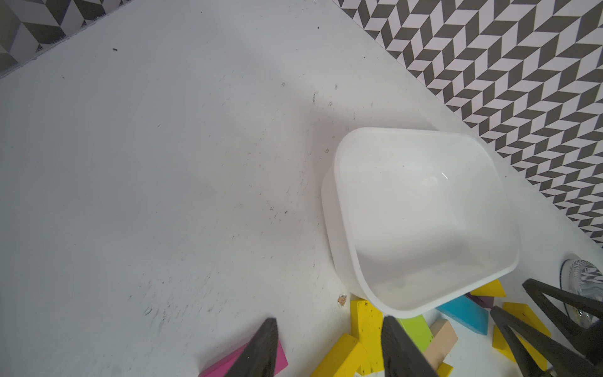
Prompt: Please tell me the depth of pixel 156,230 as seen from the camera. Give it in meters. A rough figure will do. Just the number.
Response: 0.18

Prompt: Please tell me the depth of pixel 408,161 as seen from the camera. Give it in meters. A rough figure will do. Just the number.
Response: 0.30

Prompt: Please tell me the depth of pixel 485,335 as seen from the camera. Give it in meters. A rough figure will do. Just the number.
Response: 0.27

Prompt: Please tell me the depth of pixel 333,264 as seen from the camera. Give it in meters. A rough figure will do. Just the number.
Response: 0.23

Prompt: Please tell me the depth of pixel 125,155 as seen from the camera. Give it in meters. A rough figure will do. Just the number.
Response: 0.18

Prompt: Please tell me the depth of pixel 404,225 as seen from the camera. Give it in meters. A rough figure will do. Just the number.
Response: 0.28

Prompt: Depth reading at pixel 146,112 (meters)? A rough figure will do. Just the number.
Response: 0.20

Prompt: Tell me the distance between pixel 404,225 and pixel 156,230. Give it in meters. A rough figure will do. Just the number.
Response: 0.27

